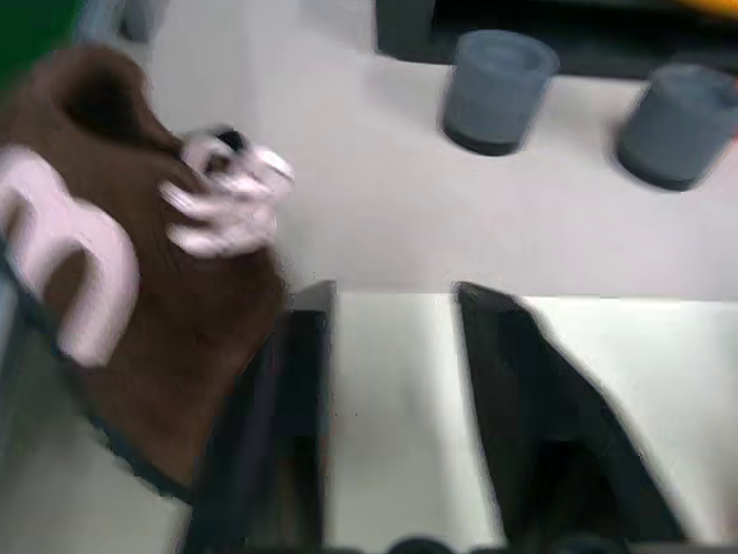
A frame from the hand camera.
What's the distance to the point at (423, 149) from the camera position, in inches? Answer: about 11.2 in
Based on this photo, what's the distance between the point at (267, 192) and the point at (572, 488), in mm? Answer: about 83 mm
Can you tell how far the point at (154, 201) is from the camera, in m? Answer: about 0.107 m
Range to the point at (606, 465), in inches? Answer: about 2.4 in
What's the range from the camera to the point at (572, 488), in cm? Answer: about 6.6 cm
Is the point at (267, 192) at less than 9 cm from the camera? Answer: no
